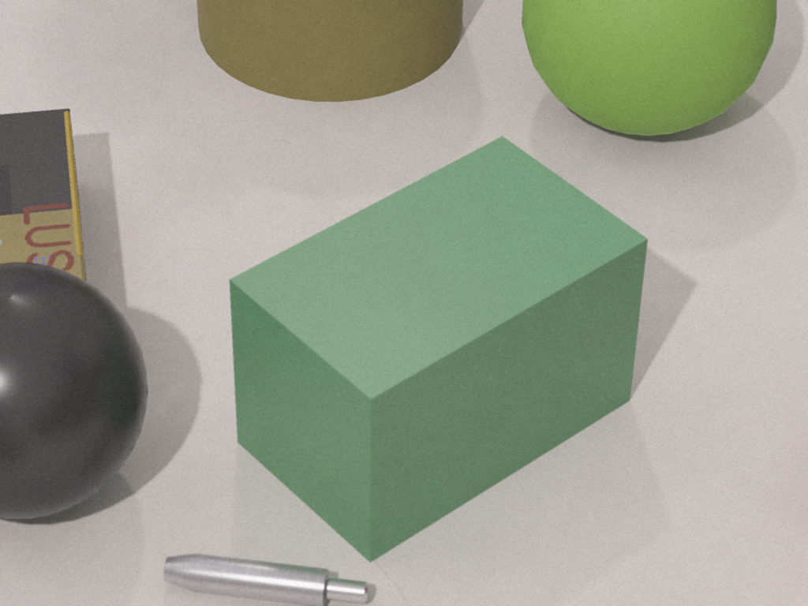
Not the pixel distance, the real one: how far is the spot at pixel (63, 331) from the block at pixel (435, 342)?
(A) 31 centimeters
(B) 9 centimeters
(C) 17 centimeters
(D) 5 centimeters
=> B
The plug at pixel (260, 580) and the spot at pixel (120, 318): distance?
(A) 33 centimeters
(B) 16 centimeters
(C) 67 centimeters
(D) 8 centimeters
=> D
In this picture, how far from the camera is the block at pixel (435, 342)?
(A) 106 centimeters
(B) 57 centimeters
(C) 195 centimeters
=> B
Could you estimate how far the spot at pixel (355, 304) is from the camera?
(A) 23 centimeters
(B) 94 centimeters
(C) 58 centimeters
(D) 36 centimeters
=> C
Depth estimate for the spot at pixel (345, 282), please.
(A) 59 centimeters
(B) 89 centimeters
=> A
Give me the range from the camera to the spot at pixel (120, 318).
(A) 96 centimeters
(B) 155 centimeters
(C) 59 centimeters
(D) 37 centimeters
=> C
